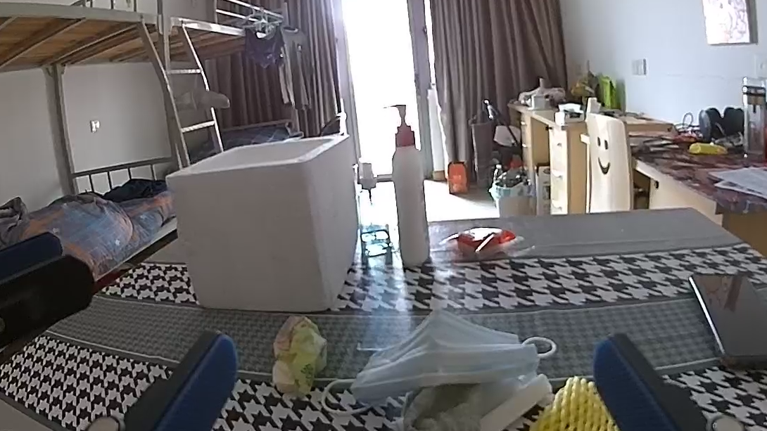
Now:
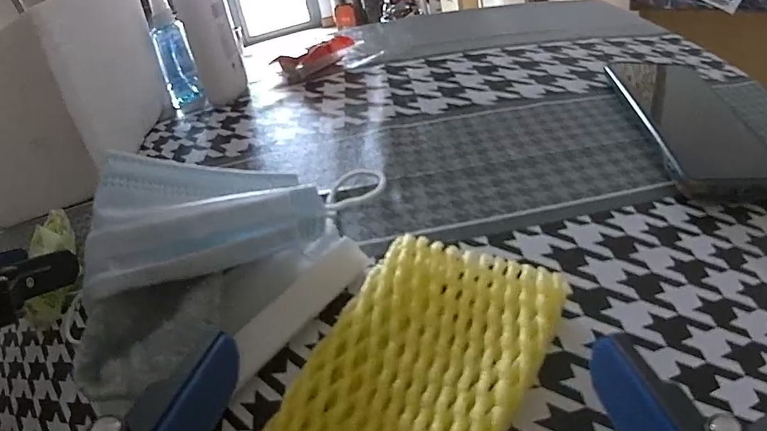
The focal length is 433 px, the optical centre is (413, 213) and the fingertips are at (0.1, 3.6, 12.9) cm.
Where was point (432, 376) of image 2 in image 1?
out of view
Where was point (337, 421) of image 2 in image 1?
out of view
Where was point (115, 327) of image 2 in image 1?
[429, 402]
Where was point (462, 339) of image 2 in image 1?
[603, 427]
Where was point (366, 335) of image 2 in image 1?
[558, 421]
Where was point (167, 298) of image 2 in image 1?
[451, 391]
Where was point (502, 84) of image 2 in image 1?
[620, 286]
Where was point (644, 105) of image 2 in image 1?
[710, 307]
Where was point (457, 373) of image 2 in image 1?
out of view
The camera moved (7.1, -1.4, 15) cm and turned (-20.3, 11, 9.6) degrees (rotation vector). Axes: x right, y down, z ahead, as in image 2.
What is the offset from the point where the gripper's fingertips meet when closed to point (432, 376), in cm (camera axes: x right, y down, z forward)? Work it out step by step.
In image 1: out of view, so can't triangulate
Depth by eye ≈ 12.3 cm
Right of the camera ≈ 0.5 cm
Down from the camera ≈ 4.9 cm
From the fingertips = (right, down, depth) - fingertips = (0.5, 4.9, 12.3) - (0.1, 3.6, 12.9) = (0.4, 1.3, -0.6) cm
Between the fingers? maybe
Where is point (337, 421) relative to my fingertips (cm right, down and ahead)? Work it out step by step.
In image 1: out of view, so can't triangulate
Depth by eye ≈ 11.5 cm
Right of the camera ≈ -2.2 cm
Down from the camera ≈ 6.1 cm
From the fingertips = (right, down, depth) - fingertips = (-2.2, 6.1, 11.5) - (0.1, 3.6, 12.9) = (-2.3, 2.5, -1.4) cm
Between the fingers? no
